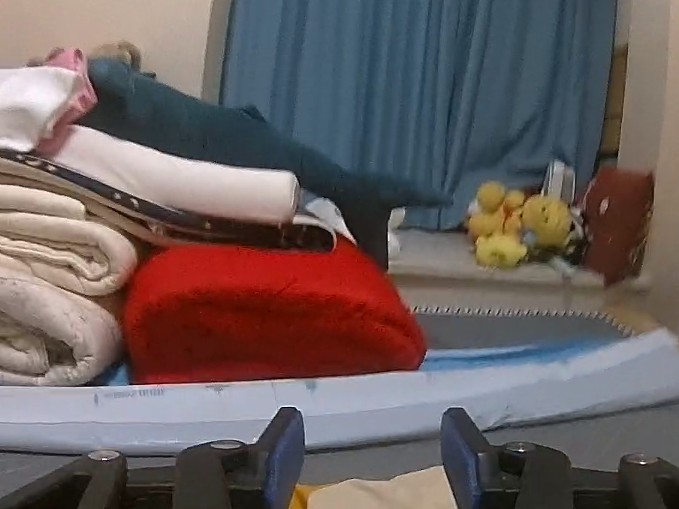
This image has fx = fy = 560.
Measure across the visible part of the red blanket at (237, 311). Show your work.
Real size ≈ 55.0 cm
Opposite edges: (124, 317), (403, 303)
Apparent size = √((403 − 124)² + (317 − 303)²) = 279 px
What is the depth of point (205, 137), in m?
1.136
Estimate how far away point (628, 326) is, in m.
1.703
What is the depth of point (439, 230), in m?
2.341
